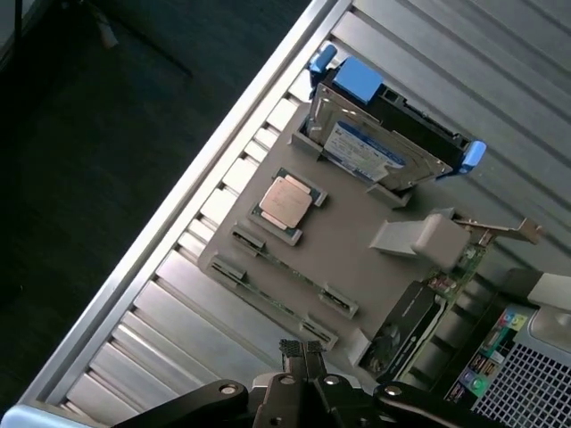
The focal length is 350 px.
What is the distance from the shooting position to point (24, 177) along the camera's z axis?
1.214 m

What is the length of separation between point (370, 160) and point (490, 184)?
178 mm

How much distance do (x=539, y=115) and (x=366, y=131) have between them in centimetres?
27.0

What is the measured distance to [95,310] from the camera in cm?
36.6

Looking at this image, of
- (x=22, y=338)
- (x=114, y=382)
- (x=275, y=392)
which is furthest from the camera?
(x=22, y=338)

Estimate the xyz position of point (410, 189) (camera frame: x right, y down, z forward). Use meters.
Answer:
(0.117, -0.027, 0.326)

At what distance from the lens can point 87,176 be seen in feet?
3.968

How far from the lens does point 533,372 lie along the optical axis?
0.910 ft

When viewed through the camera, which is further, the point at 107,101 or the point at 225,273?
the point at 107,101

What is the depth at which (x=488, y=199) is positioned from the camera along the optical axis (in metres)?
0.376

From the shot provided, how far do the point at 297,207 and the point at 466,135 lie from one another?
0.203 meters

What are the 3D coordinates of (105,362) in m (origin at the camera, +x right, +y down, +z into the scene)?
(-0.189, 0.152, 0.367)

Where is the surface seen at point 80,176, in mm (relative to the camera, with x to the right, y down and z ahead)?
(-708, -143, 1210)

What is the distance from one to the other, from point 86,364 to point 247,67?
1.111 metres

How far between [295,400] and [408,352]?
0.227 meters

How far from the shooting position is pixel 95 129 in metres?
1.222

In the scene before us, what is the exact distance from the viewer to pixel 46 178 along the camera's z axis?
3.975 feet

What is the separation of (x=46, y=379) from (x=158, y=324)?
0.129 meters

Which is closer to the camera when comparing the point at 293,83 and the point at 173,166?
the point at 293,83

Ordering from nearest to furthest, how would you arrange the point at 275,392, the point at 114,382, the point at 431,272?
1. the point at 275,392
2. the point at 431,272
3. the point at 114,382

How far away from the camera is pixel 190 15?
1252 mm

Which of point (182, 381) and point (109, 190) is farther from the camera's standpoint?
point (109, 190)

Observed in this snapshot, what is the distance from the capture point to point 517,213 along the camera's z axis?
1.235 feet
